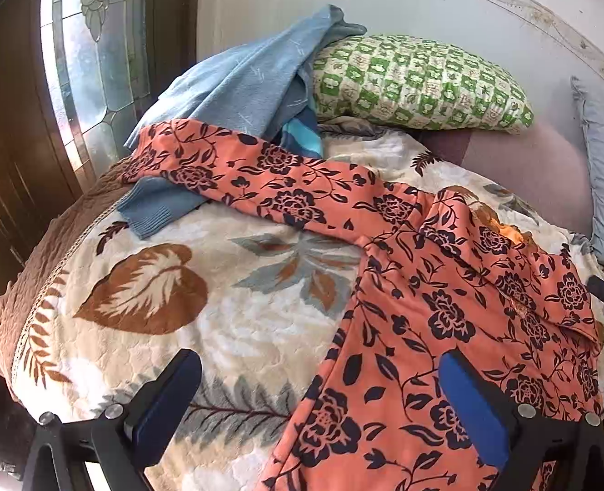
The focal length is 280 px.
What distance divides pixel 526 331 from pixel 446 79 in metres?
0.480

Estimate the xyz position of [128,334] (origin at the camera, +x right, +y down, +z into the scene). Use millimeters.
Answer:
(-175, 84, 229)

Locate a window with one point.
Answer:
(88, 49)

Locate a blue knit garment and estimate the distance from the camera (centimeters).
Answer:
[152, 208], 33.5 centimeters

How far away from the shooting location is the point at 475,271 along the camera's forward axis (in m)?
0.345

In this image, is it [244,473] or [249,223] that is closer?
[244,473]

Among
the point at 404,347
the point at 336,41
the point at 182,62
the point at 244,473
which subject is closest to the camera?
the point at 244,473

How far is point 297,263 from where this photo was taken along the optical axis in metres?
0.319

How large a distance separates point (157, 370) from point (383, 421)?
210mm

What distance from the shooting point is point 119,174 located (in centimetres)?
40.6

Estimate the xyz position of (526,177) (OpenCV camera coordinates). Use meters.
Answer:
(0.541, -0.184, 0.502)

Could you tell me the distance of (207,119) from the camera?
1.339ft

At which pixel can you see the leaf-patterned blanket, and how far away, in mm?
[229,304], 268 mm

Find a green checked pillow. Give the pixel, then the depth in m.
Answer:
(415, 81), 0.444 m

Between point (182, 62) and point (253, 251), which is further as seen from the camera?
point (182, 62)

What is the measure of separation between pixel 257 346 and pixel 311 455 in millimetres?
110

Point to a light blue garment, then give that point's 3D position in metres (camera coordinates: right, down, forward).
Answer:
[247,81], at (-0.097, -0.285, 0.417)

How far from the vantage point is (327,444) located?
0.184 meters

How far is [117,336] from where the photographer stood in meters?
0.225

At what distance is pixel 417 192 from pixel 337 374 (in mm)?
330

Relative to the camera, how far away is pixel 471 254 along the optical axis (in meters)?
0.342

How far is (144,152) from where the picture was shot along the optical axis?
40.0 cm
